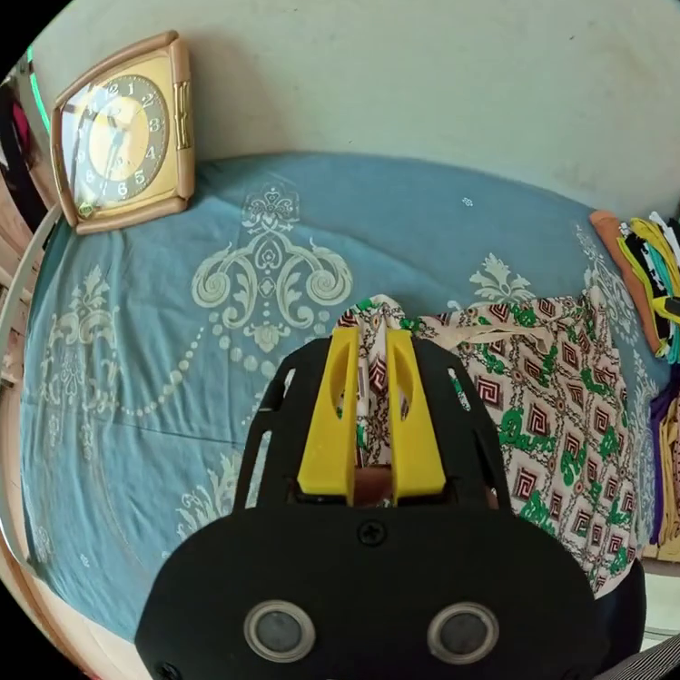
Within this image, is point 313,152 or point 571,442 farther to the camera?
point 313,152

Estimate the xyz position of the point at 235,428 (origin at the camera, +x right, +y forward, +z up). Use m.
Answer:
(-0.130, 0.290, -0.107)

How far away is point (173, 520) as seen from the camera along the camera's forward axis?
9.52 inches

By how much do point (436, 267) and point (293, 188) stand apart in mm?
298

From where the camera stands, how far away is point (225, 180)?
436 millimetres

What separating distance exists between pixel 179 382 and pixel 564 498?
1.916 feet

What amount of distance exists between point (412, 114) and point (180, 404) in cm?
65.3

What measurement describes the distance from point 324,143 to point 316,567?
634 mm

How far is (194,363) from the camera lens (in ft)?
1.040

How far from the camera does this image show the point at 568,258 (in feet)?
1.340

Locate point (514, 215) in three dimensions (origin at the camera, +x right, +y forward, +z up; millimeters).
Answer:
(371, 431, 275)

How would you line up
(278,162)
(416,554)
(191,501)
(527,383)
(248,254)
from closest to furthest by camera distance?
(416,554) < (191,501) < (527,383) < (248,254) < (278,162)

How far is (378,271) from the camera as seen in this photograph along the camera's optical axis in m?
0.368

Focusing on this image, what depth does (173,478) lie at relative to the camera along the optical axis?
0.861ft

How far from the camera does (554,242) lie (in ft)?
1.374

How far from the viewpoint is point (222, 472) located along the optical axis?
0.889 feet

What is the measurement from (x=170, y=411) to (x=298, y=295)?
0.237 metres

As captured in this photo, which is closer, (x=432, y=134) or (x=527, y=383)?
(x=527, y=383)

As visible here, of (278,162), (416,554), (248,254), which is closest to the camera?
(416,554)

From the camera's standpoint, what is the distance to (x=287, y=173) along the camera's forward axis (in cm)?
44.3

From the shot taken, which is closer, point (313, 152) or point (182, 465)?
point (182, 465)

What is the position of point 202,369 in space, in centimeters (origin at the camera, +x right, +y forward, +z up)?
(-18.4, 31.5, -3.7)

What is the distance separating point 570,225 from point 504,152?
26.1 centimetres
